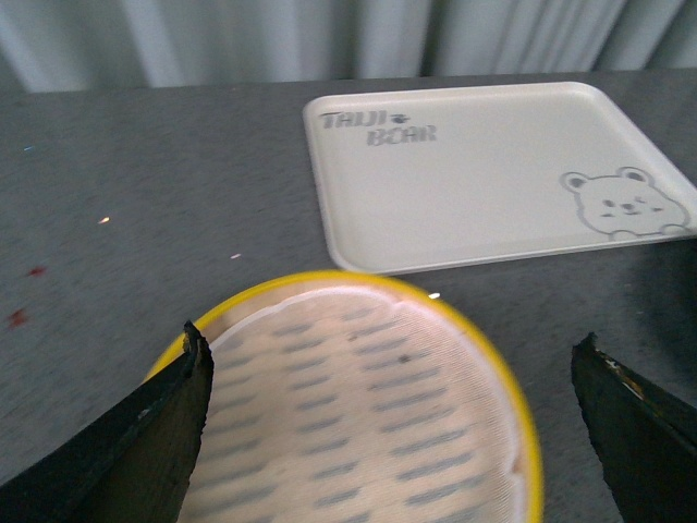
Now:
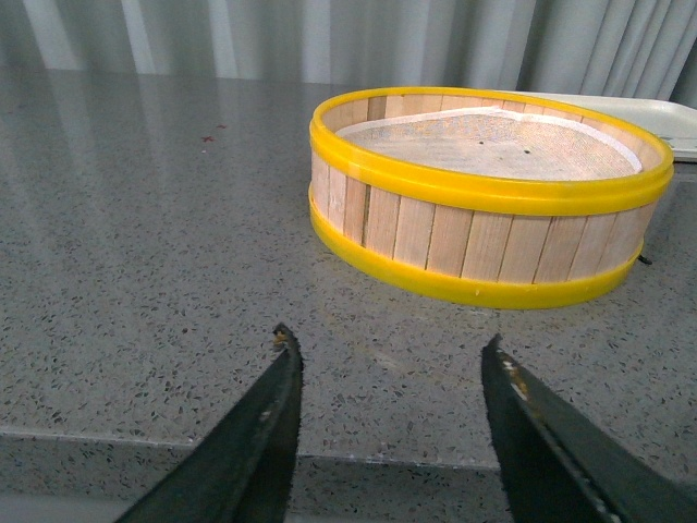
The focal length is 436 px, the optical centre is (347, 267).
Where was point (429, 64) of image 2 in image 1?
[309, 50]
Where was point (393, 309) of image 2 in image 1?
out of view
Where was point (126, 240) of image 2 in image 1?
out of view
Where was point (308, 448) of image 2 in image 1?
out of view
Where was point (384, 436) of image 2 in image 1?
out of view
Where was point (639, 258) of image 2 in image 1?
out of view
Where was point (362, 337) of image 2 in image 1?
out of view
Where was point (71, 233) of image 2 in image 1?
out of view
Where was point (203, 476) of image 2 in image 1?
on the gripper
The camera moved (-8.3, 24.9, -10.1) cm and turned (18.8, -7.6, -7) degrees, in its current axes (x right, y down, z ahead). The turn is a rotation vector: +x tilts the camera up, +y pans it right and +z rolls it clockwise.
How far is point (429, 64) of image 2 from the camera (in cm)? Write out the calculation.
Match in image 1: (309, 50)
Lens distortion: small
Without the rotation = (309, 50) rotated by (-18.8, 7.6, 7) degrees = (384, 209)
Parallax in y = 209 - 64 = 145 px
Pixels from centre = 209 - 267 = -58 px
Depth = (focal length * move down - pixels from centre * move ahead) / parallax = (436 * 24.9 - (-58) * (-10.1)) / 145 = (10856.4 - 585.8) / 145 = 10270.6 / 145 = 70.8 cm
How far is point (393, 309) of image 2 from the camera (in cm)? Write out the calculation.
Match in image 1: out of view, so can't triangulate
Depth by eye ~ 22.0 cm
